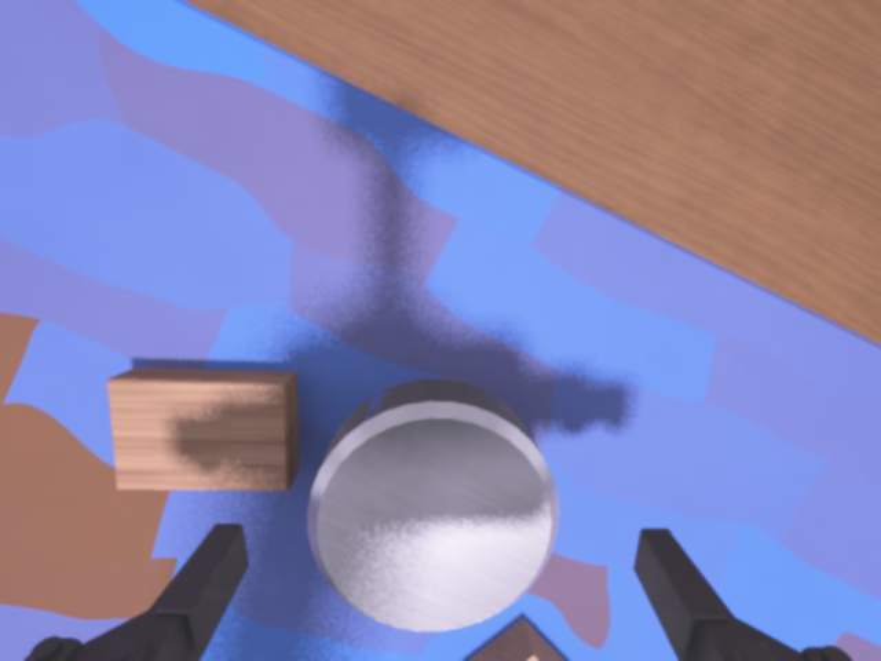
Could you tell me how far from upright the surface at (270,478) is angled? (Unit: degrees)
90 degrees
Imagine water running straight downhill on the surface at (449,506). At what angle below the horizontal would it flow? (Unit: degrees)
0 degrees
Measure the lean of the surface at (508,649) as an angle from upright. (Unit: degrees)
0 degrees
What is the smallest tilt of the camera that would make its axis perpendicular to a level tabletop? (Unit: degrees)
10 degrees
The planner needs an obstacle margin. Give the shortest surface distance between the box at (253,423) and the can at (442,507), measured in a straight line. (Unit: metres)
0.01 metres
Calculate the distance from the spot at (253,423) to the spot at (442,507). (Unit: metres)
0.07 metres
